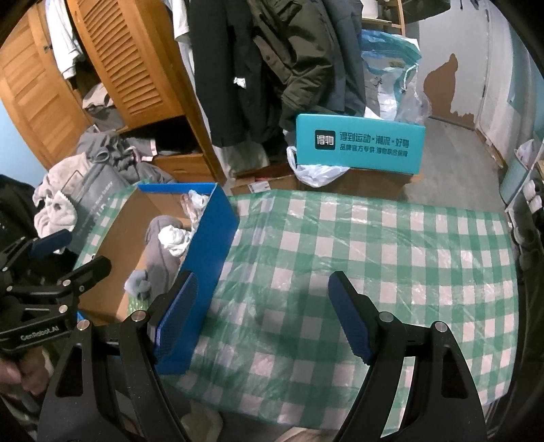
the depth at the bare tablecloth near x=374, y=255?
31.9 centimeters

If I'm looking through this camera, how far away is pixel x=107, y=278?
33.2 centimeters

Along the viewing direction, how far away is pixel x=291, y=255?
34.5 centimeters

